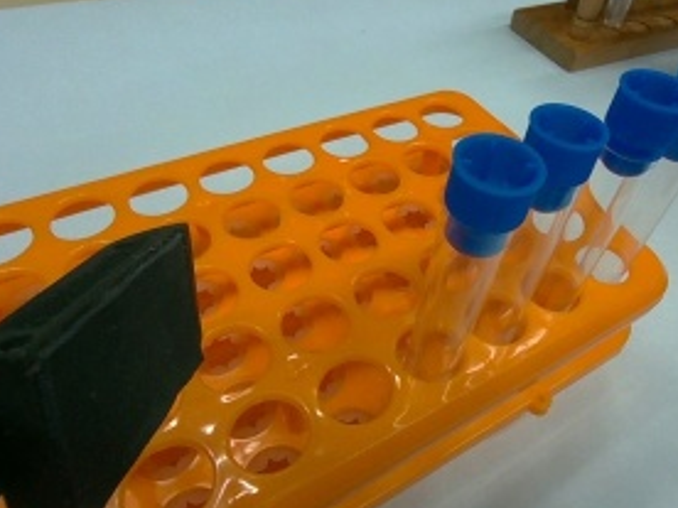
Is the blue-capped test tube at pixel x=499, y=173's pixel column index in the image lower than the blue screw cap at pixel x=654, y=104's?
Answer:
yes
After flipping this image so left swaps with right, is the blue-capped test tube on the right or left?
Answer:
left
